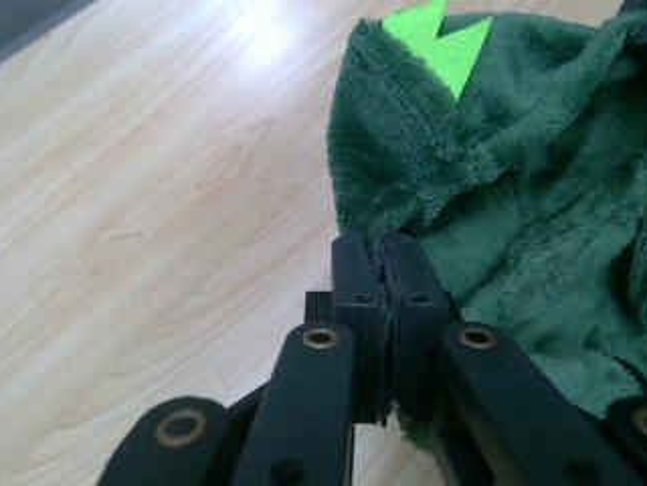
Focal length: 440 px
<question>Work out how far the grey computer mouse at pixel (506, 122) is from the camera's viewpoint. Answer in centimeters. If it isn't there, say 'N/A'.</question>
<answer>N/A</answer>
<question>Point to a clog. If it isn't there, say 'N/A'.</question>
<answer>N/A</answer>
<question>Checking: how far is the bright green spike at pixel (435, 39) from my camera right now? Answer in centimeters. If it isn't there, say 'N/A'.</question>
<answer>About 11.5 centimeters</answer>
